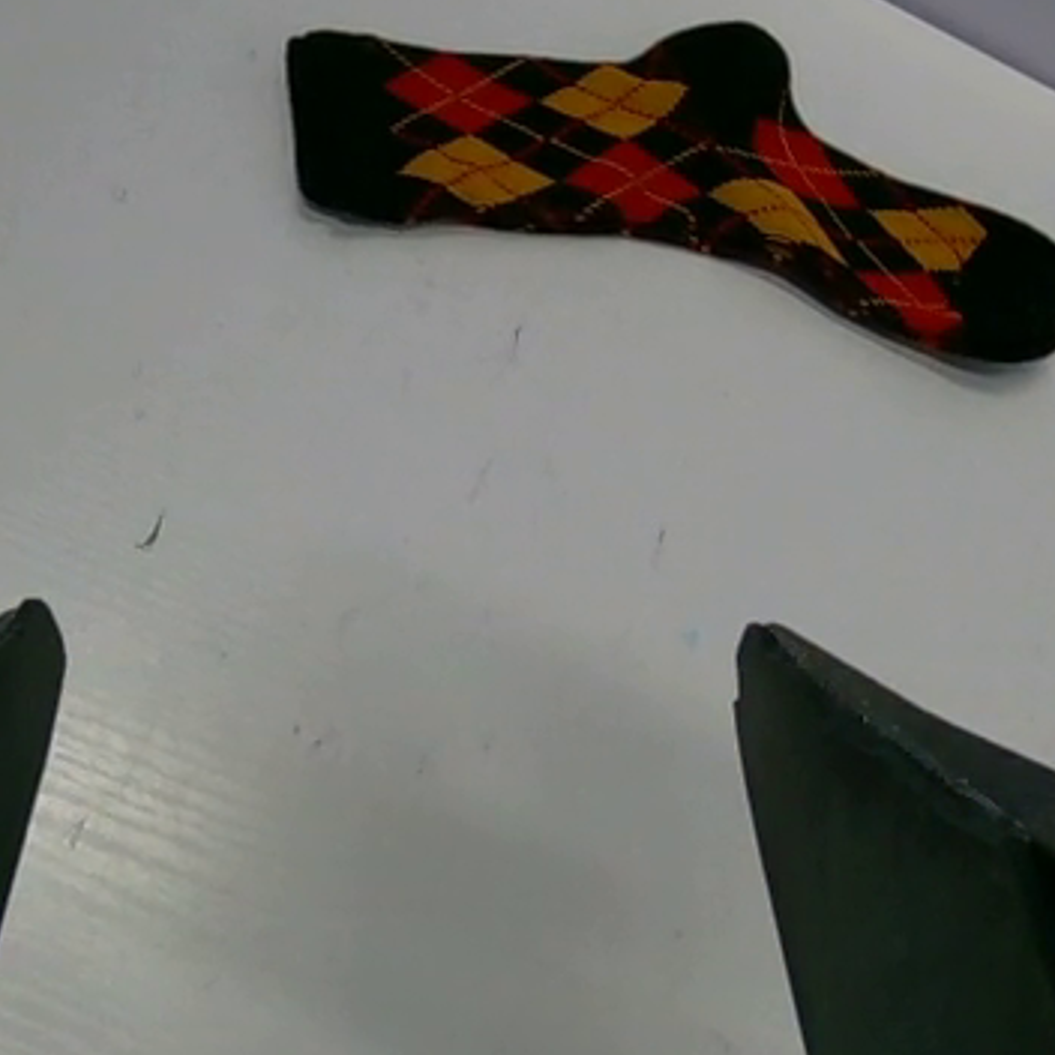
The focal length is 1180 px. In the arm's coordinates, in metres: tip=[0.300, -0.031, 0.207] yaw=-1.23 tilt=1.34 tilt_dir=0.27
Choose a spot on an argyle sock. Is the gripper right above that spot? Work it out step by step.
Argyle sock: pixel (681, 145)
Spot straight below the gripper: (212, 865)
Gap right in the image: about 0.149 m
Gap up in the image: about 0.273 m
Image right, in the arm's axes = (cos(yaw), sin(yaw)) = (cos(-1.23), sin(-1.23)) = (0.334, -0.942)
Image up, in the arm's axes = (-sin(yaw), cos(yaw)) = (0.942, 0.334)
Move = gap right * image right + gap up * image up = 0.149 * (0.334, -0.942) + 0.273 * (0.942, 0.334) = (0.307, -0.049) m
Target = tip + move = (0.300, -0.031) + (0.307, -0.049) = (0.607, -0.080) m
Distance to move = sqrt(0.307^2 + (-0.049)^2) = 0.311 m
Lined up (within 0.02 m)? 0.311 >= 0.02, so no
